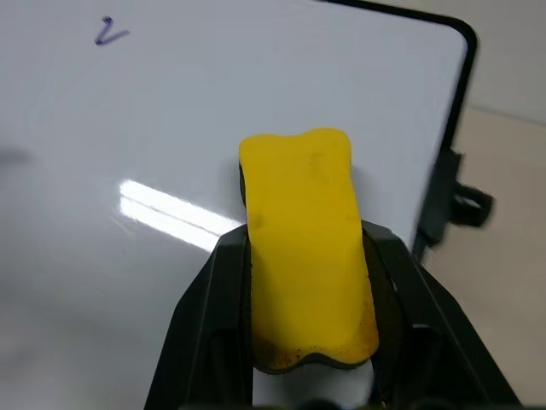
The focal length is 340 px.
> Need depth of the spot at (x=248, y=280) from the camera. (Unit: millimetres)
82 millimetres
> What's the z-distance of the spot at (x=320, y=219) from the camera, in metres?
0.093 metres
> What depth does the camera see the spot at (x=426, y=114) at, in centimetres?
12.5 centimetres
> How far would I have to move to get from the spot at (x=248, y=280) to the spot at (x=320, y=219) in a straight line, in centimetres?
2.6 centimetres
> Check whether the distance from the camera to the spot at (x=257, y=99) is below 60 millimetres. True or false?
false
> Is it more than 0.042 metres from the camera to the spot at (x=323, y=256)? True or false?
true
